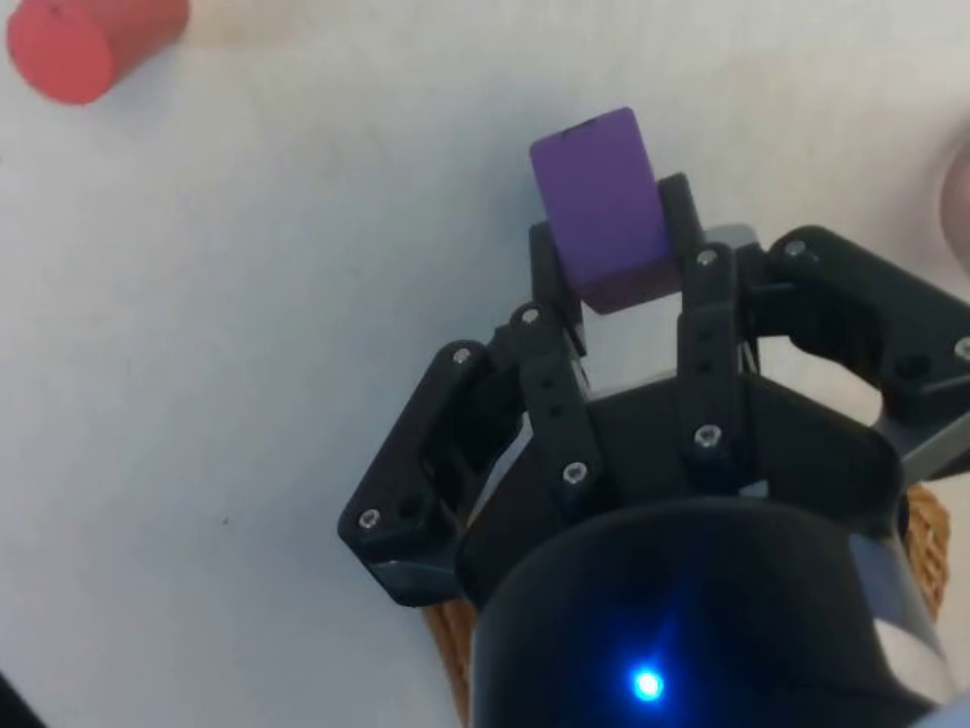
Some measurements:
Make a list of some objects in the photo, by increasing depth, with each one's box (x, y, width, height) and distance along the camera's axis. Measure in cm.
1. red cylinder: [8, 0, 181, 105]; 24.1 cm
2. brown wicker basket: [424, 487, 526, 238]; 35.8 cm

